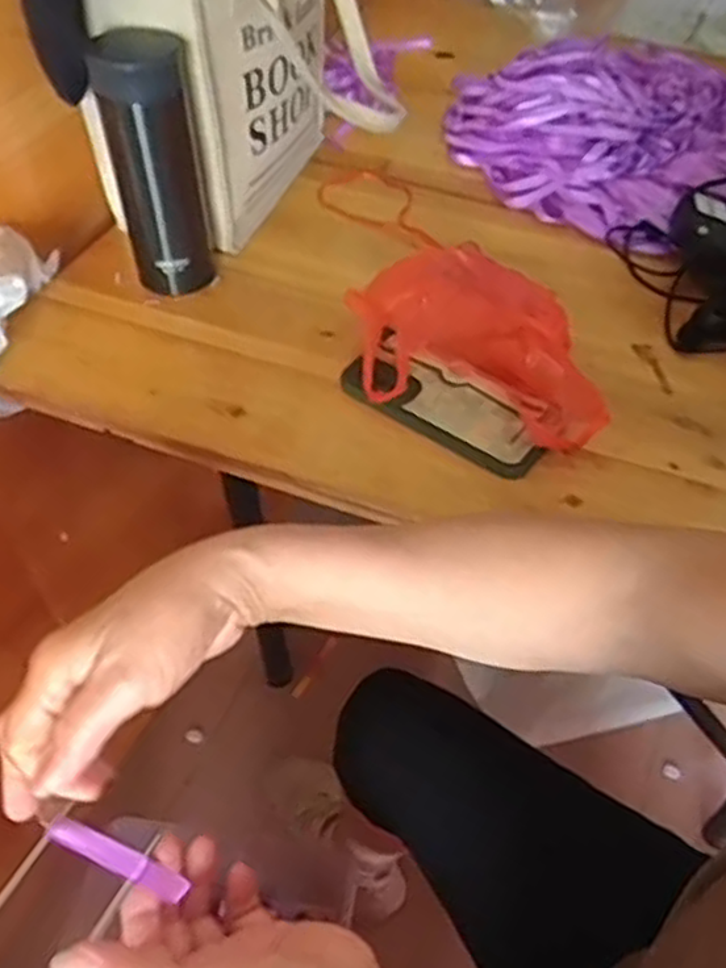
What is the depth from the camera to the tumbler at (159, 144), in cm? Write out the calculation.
Opposite edges: (132, 28), (169, 296)
True span across the line of sight ≈ 21.3 cm
Apparent span = sqrt((169 - 132)^2 + (296 - 28)^2) = 271 px
Focal length ≈ 860 px
Depth = focal length * true span / apparent span = 860 * 21.3 / 271 = 67.6 cm
